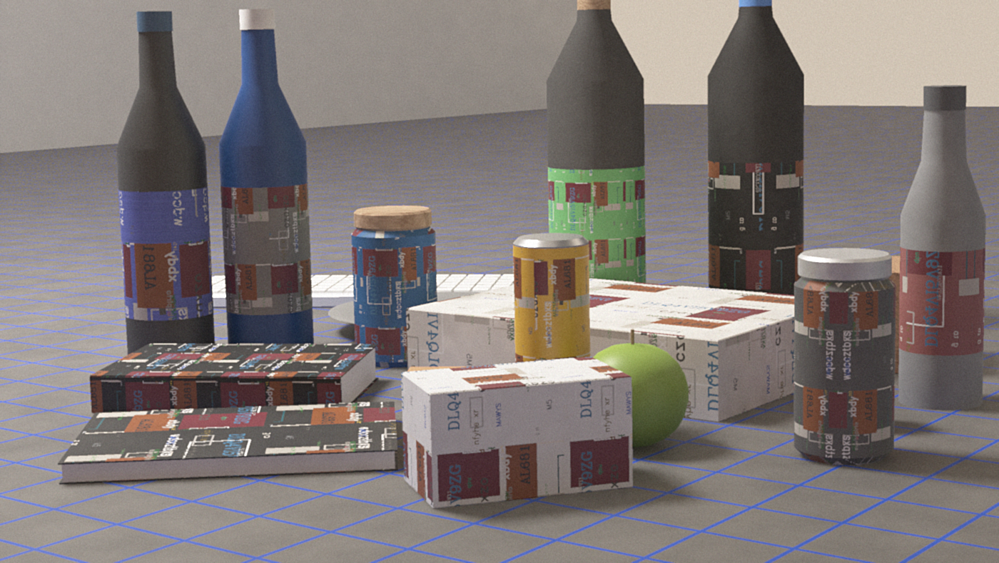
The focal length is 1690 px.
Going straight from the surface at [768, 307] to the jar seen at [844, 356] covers 0.27 m.
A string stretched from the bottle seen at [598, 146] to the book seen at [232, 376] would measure 0.41 m.
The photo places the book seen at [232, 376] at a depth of 1.25 m.
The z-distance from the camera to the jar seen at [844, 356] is 1.05 m.
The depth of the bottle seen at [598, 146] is 1.49 m.
